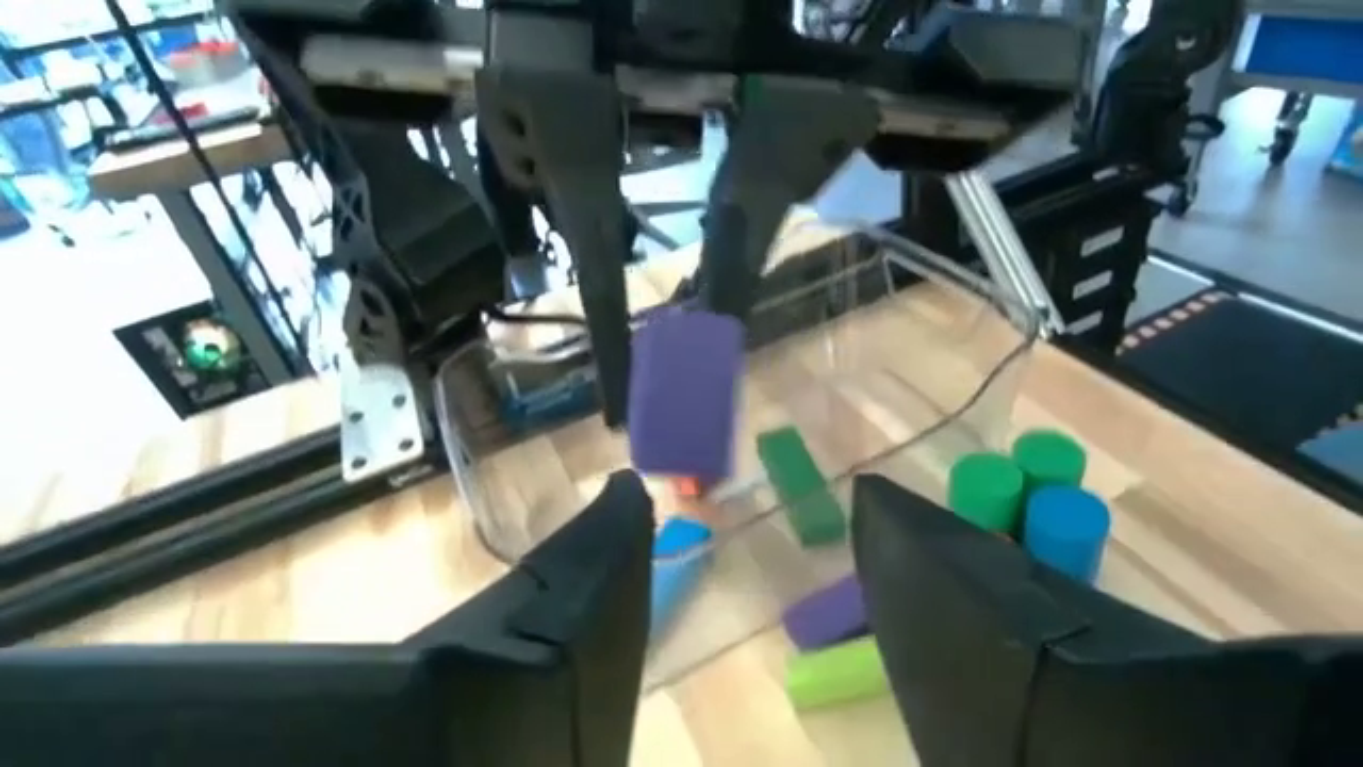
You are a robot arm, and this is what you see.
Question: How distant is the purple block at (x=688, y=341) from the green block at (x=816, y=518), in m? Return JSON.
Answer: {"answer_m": 0.239}

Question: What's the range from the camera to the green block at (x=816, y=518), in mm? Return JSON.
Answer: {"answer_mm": 358}

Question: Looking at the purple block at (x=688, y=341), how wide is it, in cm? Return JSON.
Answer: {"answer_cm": 2.1}

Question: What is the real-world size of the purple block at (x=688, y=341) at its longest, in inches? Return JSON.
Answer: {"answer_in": 1.3}

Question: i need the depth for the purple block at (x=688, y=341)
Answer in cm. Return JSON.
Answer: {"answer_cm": 14.1}

